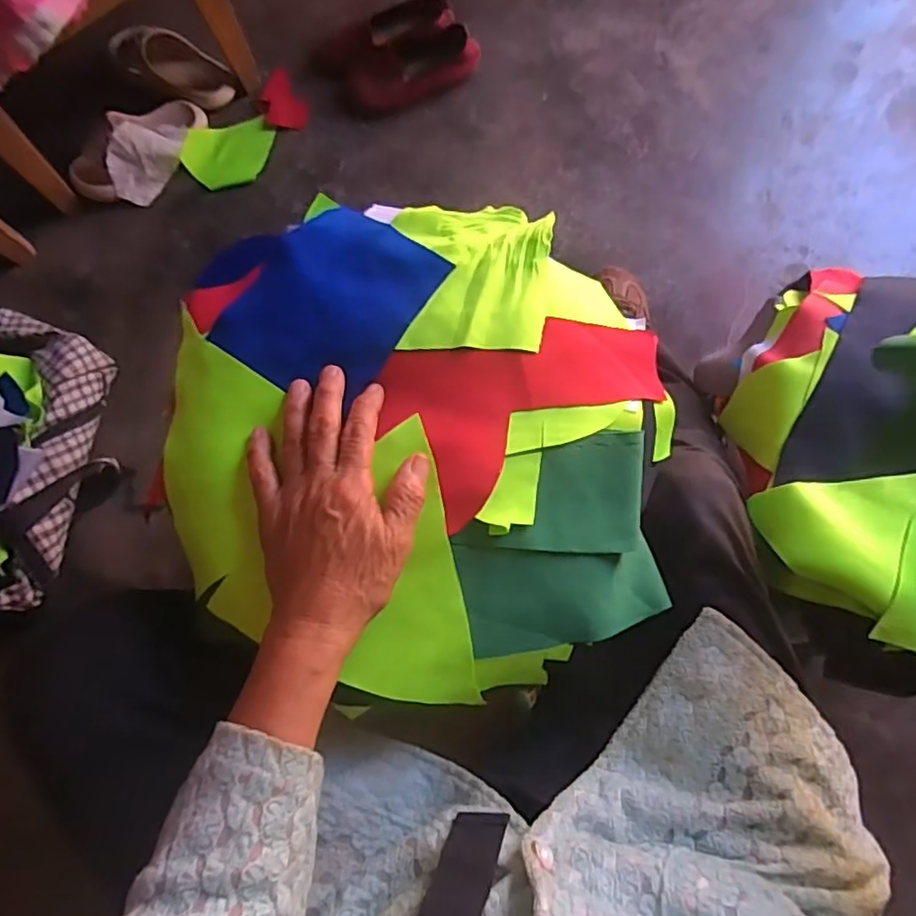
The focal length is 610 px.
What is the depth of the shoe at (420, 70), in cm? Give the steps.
Edge pixels: (345, 98), (479, 45)
Real size across the view ~ 23.1 cm
Apparent size = sqrt((479 - 345)**2 + (98 - 45)**2) = 144 px
Depth = focal length * real size / apparent size = 610 * 23.1 / 144 = 97.9 cm
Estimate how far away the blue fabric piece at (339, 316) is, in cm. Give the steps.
Edge pixels: (214, 260), (379, 374)
Real size across the view ~ 14.0 cm
Apparent size = sqrt((379 - 214)**2 + (374 - 260)**2) = 201 px
Depth = focal length * real size / apparent size = 610 * 14.0 / 201 = 42.5 cm
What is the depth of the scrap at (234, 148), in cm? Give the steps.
Edge pixels: (179, 156), (276, 137)
Real size across the view ~ 16.1 cm
Apparent size = sqrt((276 - 179)**2 + (156 - 137)**2) = 99 px
Depth = focal length * real size / apparent size = 610 * 16.1 / 99 = 99.2 cm
